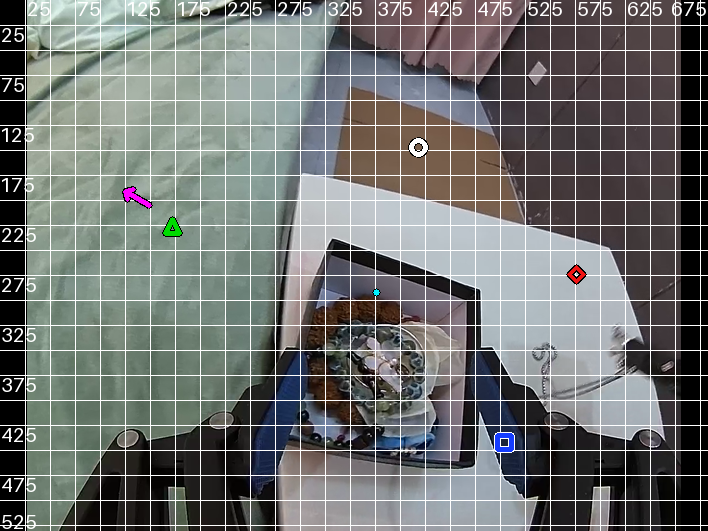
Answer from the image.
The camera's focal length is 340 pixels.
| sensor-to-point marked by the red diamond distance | 34.4 centimeters. |
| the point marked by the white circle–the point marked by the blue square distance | 116.7 centimeters. |
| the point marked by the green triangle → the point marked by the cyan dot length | 16.4 centimeters. |
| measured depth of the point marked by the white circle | 113.0 centimeters. |
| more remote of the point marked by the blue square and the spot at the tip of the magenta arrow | The spot at the tip of the magenta arrow. |
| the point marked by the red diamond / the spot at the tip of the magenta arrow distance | 47.8 centimeters. |
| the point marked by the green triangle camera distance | 23.7 centimeters. |
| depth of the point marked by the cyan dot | 22.5 centimeters. |
